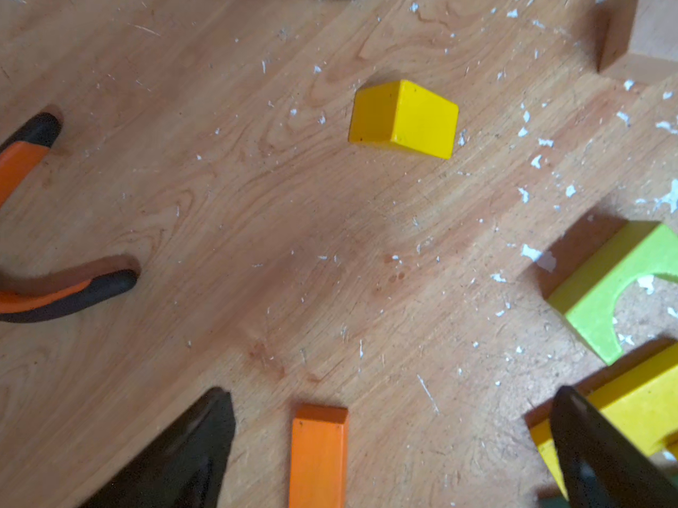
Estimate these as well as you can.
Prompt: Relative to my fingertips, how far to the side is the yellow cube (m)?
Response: Right 0.007m

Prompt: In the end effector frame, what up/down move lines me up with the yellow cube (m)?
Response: Up 0.043m

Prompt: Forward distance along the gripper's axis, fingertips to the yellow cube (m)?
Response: About 0.111m

